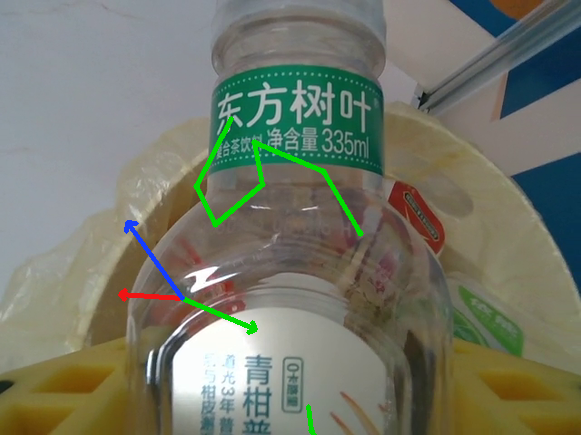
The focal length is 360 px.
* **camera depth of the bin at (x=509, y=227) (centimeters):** 22.2
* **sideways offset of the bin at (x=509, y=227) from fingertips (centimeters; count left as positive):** -13.5
